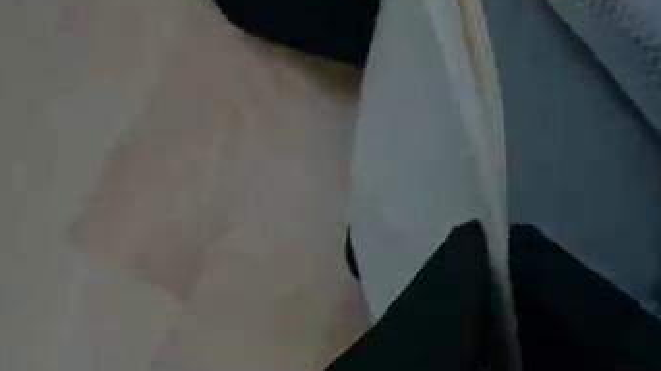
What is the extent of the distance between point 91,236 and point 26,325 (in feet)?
0.107

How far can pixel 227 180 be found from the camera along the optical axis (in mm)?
210

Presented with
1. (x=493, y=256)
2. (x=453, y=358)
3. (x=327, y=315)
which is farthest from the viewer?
(x=327, y=315)

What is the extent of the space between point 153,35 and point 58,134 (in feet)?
0.144

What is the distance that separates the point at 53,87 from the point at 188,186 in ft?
0.187

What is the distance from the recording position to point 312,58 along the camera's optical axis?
211mm

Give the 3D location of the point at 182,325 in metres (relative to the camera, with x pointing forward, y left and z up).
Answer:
(0.207, 0.044, -0.043)

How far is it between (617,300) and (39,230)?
19.2 centimetres

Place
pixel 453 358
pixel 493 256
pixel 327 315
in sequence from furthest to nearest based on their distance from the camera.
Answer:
pixel 327 315 → pixel 493 256 → pixel 453 358

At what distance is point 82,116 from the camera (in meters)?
0.219

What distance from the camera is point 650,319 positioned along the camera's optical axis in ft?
0.216

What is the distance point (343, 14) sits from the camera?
205 millimetres

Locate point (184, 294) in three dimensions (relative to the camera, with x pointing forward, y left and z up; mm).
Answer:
(208, 44, -34)

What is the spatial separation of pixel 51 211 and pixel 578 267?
0.596 ft

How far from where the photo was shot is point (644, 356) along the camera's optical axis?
58 mm

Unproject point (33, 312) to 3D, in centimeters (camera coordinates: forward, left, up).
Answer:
(21.4, 9.0, -3.9)

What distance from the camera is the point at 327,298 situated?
7.95 inches

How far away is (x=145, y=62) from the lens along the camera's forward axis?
0.718ft

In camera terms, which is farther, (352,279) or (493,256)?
(352,279)

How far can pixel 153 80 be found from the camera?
21.8 cm

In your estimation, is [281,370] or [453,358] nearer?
[453,358]

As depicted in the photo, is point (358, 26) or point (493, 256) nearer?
point (493, 256)

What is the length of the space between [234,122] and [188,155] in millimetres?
18
